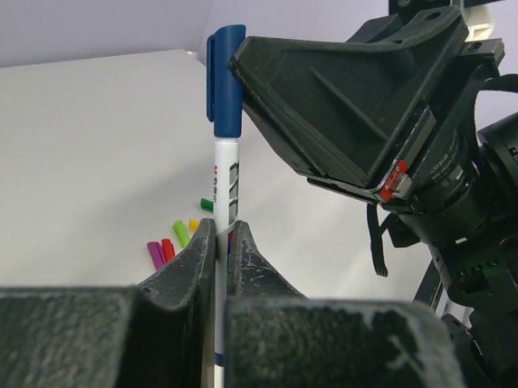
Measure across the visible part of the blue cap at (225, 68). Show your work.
True size: about 4.0 cm
Edge pixels: (222, 137), (227, 27)
Size in the image = sqrt((227 - 222)^2 + (137 - 27)^2) = 110 px
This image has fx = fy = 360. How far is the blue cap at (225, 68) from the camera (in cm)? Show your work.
Distance from the camera = focal length * true size / size in the image = 360 * 4.0 / 110 = 13.1 cm
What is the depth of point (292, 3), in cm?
69.5
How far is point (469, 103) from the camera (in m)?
0.169
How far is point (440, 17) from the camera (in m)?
0.163
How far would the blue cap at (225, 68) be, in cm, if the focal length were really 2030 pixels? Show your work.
Distance from the camera = focal length * true size / size in the image = 2030 * 4.0 / 110 = 73.8 cm
